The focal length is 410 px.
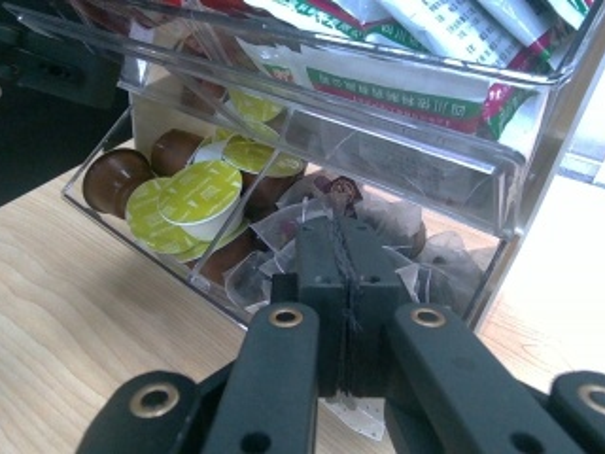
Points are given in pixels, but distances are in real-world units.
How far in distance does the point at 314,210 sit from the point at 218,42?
0.112 meters

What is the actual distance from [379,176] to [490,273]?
0.202ft

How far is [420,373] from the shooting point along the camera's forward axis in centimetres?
6.2

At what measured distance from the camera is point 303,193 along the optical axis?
0.824ft

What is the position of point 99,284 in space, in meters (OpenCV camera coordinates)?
(-0.158, 0.045, 0.316)

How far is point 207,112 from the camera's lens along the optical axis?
257mm

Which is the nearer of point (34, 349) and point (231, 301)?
point (231, 301)

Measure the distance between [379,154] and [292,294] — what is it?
104 mm

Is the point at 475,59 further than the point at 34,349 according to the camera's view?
No

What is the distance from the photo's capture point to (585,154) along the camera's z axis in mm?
1539

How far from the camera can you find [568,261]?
321mm

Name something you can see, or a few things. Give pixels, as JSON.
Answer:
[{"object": "clear drawer", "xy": [180, 260]}]

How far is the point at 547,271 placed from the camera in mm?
314

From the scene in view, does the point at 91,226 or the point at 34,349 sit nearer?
the point at 34,349

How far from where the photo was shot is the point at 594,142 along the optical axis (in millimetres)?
1592

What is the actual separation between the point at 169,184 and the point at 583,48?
0.705ft

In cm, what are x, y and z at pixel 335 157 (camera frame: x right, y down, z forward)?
(1.6, -3.3, 19.9)

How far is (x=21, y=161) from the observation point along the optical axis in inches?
39.37
